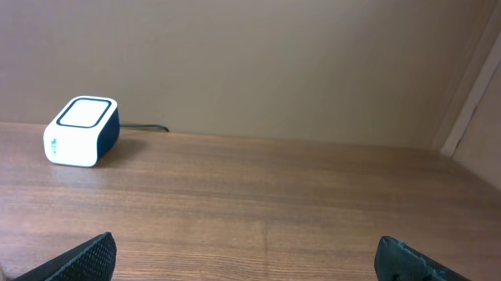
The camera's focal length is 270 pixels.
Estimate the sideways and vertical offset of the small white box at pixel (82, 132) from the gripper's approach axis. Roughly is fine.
left by 27 cm, down by 9 cm
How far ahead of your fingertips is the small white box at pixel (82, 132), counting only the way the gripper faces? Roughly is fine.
34 cm
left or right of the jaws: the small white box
left
